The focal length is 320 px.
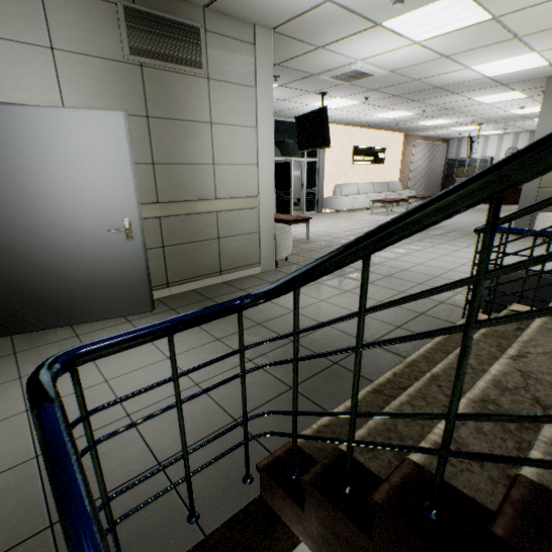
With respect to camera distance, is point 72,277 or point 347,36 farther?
point 347,36

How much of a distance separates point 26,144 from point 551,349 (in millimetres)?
4100

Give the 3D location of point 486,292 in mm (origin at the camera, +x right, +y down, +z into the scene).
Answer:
(2108, 174, 3307)

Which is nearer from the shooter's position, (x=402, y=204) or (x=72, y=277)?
(x=72, y=277)

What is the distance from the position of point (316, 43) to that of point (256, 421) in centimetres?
527

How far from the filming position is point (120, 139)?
10.1 feet

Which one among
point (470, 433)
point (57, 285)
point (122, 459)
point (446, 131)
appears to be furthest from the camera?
point (446, 131)

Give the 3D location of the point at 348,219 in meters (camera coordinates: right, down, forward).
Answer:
(2.45, -1.90, 11.21)

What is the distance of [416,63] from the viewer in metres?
5.91

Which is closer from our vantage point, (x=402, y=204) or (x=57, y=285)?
(x=57, y=285)

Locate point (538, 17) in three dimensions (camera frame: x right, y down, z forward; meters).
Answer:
(3.29, -3.24, 4.30)

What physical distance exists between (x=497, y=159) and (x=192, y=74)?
1935cm

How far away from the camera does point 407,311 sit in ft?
12.0

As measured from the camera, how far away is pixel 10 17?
2.76 metres

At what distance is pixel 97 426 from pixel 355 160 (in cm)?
1417

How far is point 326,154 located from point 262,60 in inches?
351

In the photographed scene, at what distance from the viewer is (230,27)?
407cm

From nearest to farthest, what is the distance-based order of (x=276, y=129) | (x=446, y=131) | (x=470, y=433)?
(x=470, y=433) < (x=276, y=129) < (x=446, y=131)

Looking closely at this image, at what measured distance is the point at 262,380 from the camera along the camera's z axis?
7.94ft

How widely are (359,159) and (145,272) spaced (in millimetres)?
12799

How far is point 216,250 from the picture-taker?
4596 mm

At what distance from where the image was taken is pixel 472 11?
4.09 m

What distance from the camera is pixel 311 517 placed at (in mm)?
1241
